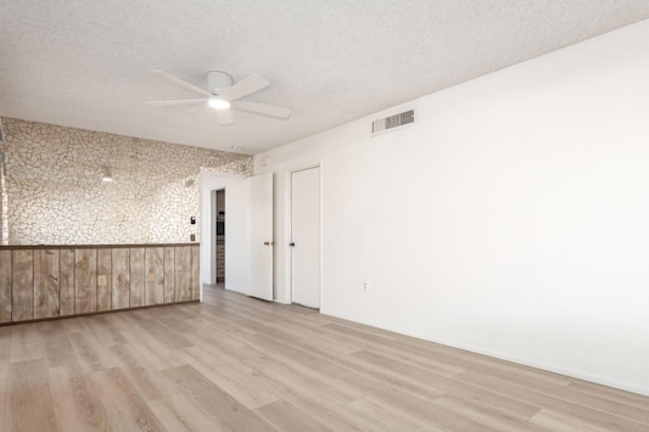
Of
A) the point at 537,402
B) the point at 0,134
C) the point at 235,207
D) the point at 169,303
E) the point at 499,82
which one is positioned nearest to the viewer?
the point at 537,402

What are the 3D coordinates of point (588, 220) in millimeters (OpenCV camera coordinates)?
(1992, 37, 2604)

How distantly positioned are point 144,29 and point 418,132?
260 cm

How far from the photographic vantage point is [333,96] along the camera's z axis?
3.87m

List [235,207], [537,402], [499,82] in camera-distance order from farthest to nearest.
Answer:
1. [235,207]
2. [499,82]
3. [537,402]

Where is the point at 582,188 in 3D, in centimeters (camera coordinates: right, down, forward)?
(197, -21, 264)

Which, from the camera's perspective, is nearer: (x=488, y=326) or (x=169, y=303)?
(x=488, y=326)

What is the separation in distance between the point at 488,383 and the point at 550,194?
1.57 metres

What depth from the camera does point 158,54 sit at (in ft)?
9.84

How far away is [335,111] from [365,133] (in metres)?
0.47

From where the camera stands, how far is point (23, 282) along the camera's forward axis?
4628 mm

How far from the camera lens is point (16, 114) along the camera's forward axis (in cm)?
458

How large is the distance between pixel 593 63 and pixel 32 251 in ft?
20.3

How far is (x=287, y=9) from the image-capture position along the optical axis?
7.88ft

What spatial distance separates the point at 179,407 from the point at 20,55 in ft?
9.86

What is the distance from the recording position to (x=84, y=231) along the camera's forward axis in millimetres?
5084

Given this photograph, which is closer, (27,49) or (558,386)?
(558,386)

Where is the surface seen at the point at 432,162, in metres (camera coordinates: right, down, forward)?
(1.12, -0.55, 3.68)

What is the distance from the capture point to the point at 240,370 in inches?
114

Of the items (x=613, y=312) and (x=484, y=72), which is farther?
(x=484, y=72)

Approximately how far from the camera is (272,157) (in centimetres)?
616

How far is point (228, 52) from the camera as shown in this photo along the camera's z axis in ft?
9.73

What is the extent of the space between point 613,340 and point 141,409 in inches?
127
